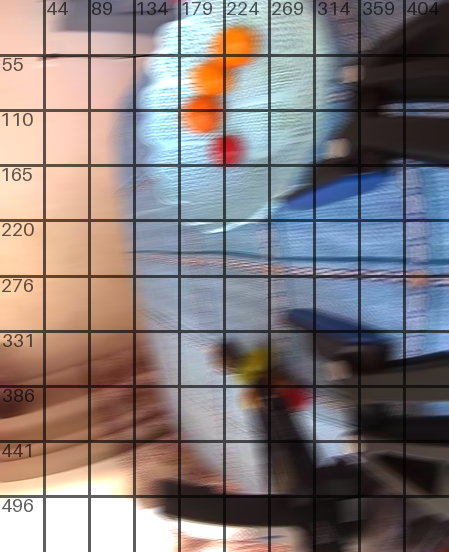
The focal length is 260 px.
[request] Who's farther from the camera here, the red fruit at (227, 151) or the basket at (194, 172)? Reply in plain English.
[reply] Between the red fruit at (227, 151) and the basket at (194, 172), the more distant from the lens is the basket.
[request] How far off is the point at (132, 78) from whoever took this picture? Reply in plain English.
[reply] The photo places the point at (132, 78) at a depth of 985 mm.
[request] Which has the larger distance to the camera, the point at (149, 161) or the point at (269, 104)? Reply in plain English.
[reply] Of the point at (149, 161) and the point at (269, 104), the camera is farther from the point at (149, 161).
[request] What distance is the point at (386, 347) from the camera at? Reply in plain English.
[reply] The camera is separated from the point at (386, 347) by 66 mm.
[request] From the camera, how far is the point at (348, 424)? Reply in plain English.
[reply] The point at (348, 424) appears at a camera distance of 199 mm.
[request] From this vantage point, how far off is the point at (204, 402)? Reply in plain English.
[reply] Along the camera's viewing axis, the point at (204, 402) is 403 mm out.
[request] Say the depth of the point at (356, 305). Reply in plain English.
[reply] The point at (356, 305) appears at a camera distance of 176 mm.
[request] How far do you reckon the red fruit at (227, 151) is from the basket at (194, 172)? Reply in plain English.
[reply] Straight-line distance, the red fruit at (227, 151) to the basket at (194, 172): 50 mm.
